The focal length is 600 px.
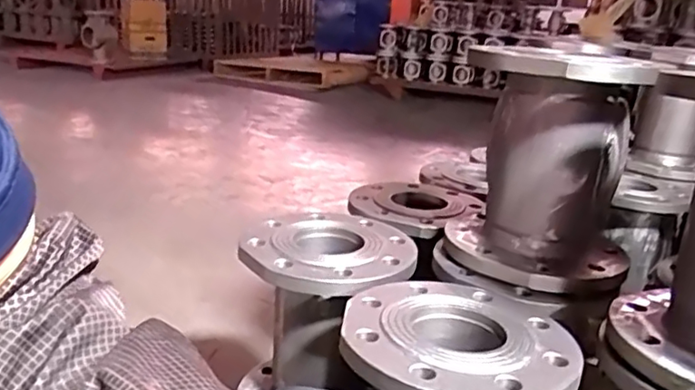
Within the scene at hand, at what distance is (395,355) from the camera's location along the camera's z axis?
0.447m

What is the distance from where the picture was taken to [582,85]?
0.526 metres

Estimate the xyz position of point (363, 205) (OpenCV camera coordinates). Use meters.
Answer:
(0.022, 0.014, 0.814)

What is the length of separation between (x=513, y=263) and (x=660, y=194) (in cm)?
53.2

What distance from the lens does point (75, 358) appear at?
0.252 meters

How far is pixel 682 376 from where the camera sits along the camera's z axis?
424 millimetres

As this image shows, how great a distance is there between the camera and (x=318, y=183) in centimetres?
208.5

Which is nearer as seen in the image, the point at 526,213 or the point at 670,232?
the point at 526,213

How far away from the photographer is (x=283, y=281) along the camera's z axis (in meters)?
0.583

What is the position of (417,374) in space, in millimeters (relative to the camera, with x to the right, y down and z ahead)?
(50, 127, 426)

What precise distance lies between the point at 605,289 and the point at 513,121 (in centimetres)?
19.3

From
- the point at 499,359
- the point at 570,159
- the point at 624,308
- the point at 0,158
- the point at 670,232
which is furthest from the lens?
the point at 670,232

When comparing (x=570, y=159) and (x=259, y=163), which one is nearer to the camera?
(x=570, y=159)

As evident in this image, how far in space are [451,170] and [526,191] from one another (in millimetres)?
386

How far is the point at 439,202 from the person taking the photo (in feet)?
2.738

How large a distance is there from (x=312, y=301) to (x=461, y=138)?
2.329m

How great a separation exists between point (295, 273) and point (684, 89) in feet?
1.197

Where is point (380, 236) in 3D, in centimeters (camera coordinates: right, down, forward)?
(3.8, 4.8, 69.2)

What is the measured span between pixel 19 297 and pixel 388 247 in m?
0.440

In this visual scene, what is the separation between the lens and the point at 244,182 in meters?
2.074

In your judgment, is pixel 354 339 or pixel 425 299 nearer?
pixel 354 339

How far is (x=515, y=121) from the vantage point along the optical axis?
2.078ft

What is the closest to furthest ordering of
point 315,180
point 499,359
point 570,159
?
point 499,359 → point 570,159 → point 315,180
